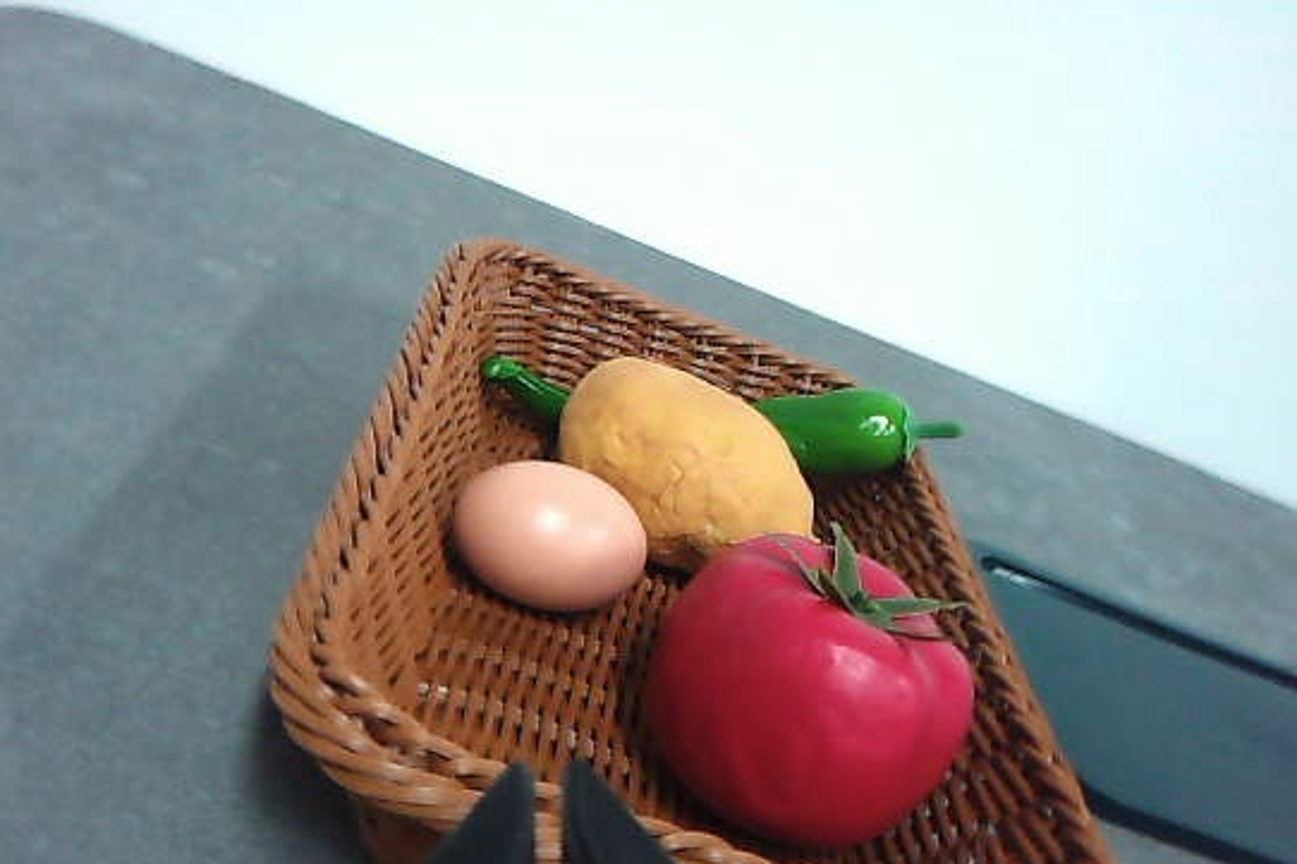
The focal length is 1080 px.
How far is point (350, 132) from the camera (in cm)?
67.4
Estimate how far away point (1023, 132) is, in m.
0.692
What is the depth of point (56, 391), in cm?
34.5
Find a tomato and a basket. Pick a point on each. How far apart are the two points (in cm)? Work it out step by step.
Tomato: at (805, 688), depth ≈ 24.8 cm
Basket: at (417, 680), depth ≈ 28.8 cm
Offset across the image ≈ 9.3 cm
Depth offset = 28.8 - 24.8 = 4.0 cm
Straight-line distance = √(offset across the image² + depth offset²) = √(9.3² + 4.0²) = 10.1 cm
